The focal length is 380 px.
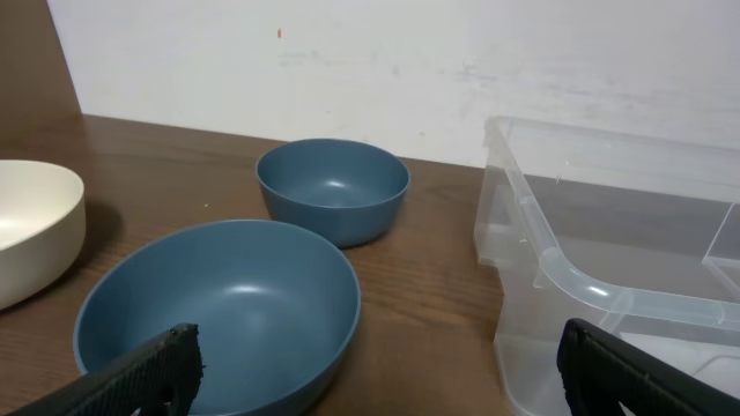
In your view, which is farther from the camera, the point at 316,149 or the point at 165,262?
the point at 316,149

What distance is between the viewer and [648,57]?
1.642 ft

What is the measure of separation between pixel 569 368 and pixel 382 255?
309 millimetres

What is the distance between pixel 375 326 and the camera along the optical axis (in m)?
0.311

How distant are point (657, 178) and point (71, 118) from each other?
0.833 m

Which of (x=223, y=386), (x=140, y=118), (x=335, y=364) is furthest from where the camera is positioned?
(x=140, y=118)

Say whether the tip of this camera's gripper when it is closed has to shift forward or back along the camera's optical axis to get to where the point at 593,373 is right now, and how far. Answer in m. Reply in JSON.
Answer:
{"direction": "back", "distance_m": 0.020}

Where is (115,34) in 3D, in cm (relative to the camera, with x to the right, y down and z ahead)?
(-38.4, -26.1, 55.4)

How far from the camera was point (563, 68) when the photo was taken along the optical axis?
519mm

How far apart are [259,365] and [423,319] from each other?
0.454ft

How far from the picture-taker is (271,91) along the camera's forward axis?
57.7cm

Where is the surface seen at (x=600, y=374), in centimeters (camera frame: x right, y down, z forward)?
(4.5, 3.3, 7.3)

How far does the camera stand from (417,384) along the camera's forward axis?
27.0 cm

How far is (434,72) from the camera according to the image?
53.8 cm

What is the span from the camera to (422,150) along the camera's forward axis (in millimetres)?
604

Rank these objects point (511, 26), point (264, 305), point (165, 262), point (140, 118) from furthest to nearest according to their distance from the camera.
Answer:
point (140, 118) > point (511, 26) > point (264, 305) > point (165, 262)

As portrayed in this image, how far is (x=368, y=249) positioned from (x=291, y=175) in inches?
5.44

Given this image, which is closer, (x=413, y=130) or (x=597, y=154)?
(x=597, y=154)

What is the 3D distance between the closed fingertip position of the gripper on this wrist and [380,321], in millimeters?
229

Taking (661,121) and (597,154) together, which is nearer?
(597,154)

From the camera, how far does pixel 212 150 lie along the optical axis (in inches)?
21.96

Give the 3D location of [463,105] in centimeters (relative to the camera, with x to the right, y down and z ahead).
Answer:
(13.5, -15.4, 55.9)

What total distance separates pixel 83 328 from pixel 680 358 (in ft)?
1.057

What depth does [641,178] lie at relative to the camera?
402 mm

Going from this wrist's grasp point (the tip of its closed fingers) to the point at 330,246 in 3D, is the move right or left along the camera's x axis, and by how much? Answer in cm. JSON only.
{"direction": "left", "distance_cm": 3.1}

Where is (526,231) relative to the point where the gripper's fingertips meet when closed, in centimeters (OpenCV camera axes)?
(9.2, -2.0, 12.8)

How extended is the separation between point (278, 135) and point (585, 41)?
46.7 cm
